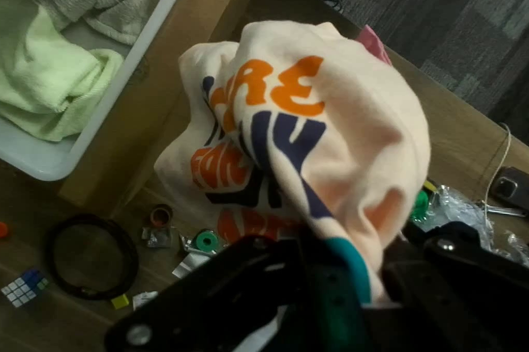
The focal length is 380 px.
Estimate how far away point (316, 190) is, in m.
0.122
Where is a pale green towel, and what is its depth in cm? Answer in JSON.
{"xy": [40, 78], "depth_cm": 48.5}
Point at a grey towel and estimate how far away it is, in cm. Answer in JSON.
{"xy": [122, 11], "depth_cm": 51.1}
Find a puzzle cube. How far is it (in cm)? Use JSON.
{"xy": [25, 288], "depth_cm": 84.8}
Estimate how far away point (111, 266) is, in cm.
89.1
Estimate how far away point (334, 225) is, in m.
0.112
